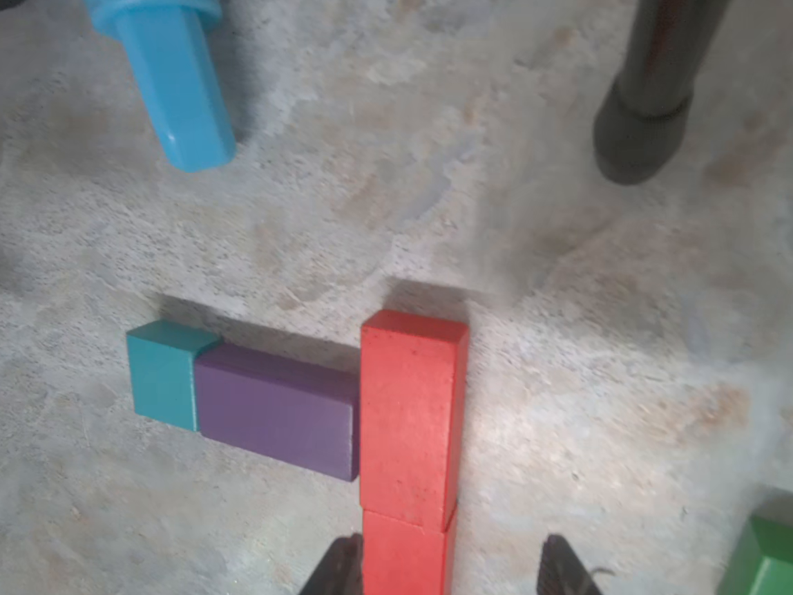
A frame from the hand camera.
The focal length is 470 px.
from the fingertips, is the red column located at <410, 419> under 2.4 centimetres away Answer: Nope
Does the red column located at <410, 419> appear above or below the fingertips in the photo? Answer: Above
